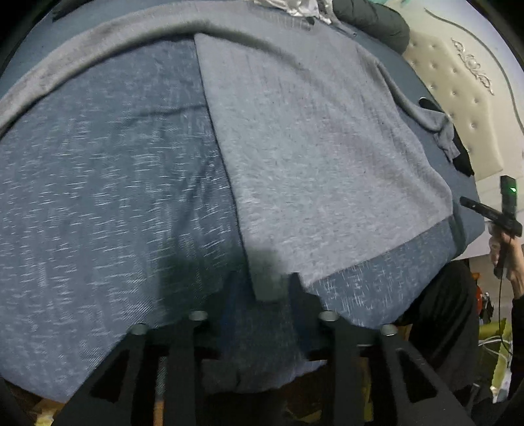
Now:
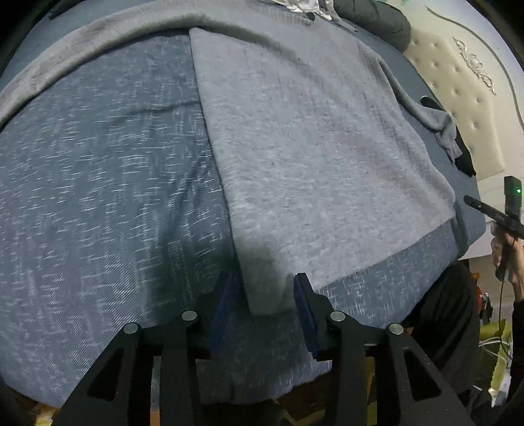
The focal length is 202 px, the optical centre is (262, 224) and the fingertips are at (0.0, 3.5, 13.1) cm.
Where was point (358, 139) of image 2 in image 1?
[356, 140]
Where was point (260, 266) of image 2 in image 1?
[265, 256]
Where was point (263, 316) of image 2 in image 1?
[269, 301]
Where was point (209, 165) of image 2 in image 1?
[217, 165]
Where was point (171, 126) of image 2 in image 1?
[180, 128]
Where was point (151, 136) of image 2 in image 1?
[161, 137]
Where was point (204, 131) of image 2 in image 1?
[211, 133]
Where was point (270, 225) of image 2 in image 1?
[274, 219]
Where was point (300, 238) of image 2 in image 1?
[301, 231]
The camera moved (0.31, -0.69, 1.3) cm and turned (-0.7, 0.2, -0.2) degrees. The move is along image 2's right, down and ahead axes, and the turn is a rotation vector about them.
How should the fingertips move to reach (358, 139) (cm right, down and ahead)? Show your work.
Same point in image 1: (356, 140)
Lens distortion: too large to triangulate
Depth by eye ≈ 23.1 cm
Right of the camera ≈ 12.8 cm
Down from the camera ≈ -11.4 cm
From the fingertips = (right, down, depth) - fingertips = (12.8, -11.4, 23.1) - (0.0, 3.5, 13.1) = (12.8, -14.9, 10.0) cm
Is that point where the fingertips would close? no
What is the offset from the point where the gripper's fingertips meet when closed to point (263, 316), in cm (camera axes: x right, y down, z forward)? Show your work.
Same point in image 1: (269, 301)
Lens distortion: too large to triangulate
Depth by eye ≈ 14.4 cm
Right of the camera ≈ 0.1 cm
Down from the camera ≈ 7.0 cm
From the fingertips = (right, down, depth) - fingertips = (0.1, 7.0, 14.4) - (0.0, 3.5, 13.1) = (0.1, 3.5, 1.3) cm
Is that point where the fingertips would close? no
